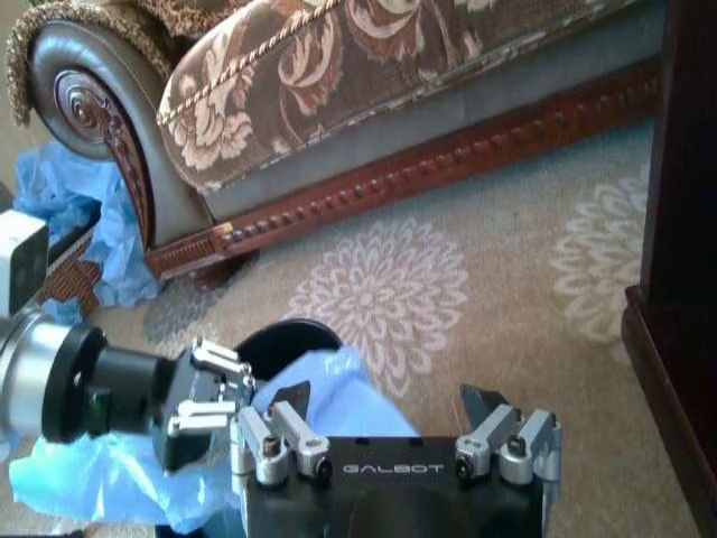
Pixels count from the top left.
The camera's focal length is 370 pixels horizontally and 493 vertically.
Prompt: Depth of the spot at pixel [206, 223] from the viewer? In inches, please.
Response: 39 inches

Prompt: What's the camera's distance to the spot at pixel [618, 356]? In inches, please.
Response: 21 inches

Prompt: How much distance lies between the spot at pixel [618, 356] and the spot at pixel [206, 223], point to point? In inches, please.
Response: 37 inches

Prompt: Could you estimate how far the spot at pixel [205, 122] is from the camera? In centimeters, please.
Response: 76 centimeters

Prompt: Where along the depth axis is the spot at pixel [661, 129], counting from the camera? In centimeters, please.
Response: 38 centimeters

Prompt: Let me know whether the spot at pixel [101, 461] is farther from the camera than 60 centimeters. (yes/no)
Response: no

